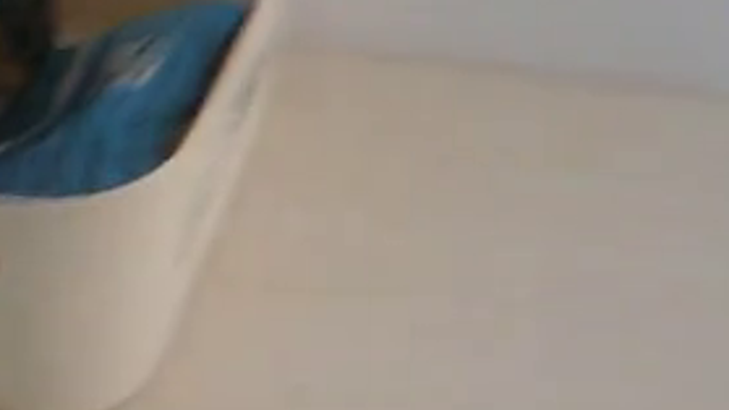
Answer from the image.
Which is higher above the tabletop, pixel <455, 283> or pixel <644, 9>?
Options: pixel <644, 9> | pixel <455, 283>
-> pixel <644, 9>
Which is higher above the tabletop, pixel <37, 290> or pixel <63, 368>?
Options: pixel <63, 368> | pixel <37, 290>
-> pixel <37, 290>
